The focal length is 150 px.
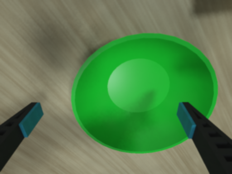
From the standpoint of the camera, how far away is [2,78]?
153 mm

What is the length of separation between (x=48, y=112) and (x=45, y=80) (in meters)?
0.042

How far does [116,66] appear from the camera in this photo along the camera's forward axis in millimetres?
137

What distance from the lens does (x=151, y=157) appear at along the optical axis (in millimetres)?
209

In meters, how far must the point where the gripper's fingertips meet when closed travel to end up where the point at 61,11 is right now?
0.086

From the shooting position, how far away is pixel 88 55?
0.139 m

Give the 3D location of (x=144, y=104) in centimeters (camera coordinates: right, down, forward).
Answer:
(3.0, 1.8, 15.9)

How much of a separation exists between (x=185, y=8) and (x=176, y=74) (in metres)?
0.053

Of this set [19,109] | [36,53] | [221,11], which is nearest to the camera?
[221,11]

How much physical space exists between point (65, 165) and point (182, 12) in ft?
0.787

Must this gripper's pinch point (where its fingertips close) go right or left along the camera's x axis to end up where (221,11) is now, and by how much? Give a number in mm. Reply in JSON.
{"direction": "right", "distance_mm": 89}

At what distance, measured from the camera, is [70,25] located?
12.6cm

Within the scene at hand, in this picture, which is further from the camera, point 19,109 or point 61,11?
point 19,109

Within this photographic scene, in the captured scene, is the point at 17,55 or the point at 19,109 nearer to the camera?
the point at 17,55

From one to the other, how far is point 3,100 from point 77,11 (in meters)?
0.129

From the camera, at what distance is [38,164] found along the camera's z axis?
0.222m

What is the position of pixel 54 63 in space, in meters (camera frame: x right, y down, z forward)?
(-0.058, -0.023, 0.143)

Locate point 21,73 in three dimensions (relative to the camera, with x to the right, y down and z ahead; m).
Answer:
(-0.093, -0.013, 0.149)

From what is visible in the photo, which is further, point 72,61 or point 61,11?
point 72,61

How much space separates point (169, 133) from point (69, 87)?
0.112 meters

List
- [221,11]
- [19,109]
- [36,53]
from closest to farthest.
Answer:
1. [221,11]
2. [36,53]
3. [19,109]

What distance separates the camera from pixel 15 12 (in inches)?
4.82

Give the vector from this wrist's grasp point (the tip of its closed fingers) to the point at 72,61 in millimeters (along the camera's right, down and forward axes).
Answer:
(-35, -40, 30)

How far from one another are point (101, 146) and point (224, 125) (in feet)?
0.497

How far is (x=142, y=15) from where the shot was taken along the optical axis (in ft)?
0.398

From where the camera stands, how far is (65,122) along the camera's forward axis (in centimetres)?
18.0
